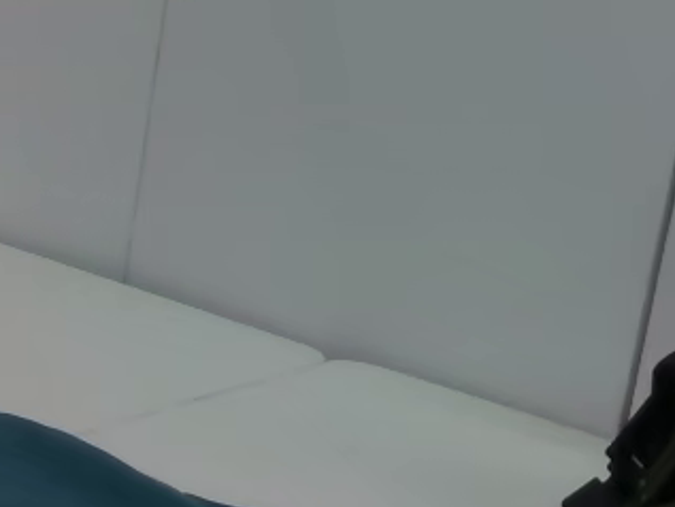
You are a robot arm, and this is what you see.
Prompt: Along the viewing direction, how far away is the point at column 282, row 160?
Response: 91 cm

Prompt: Along the viewing direction, how far away is the point at column 588, row 150?
Response: 81 cm

Prompt: Along the viewing direction, how far away is the point at column 216, row 397?
Response: 74 cm

Prompt: Along the viewing direction, how far away is the point at column 469, row 322?
Response: 86 cm

Prompt: Along the viewing direction, how far away is the point at column 601, row 358?
Response: 82 cm

Prompt: Along the viewing direction, how far away is the point at column 441, row 258?
Response: 86 cm

Prompt: Check whether the distance from the camera to the point at column 637, row 444 is below 100 cm. Write 1 for yes and 0 for no.
Response: 1

Prompt: If I drew a straight line from the point at column 441, row 258 to the point at column 469, row 322, how long would it be?
Response: 5 cm

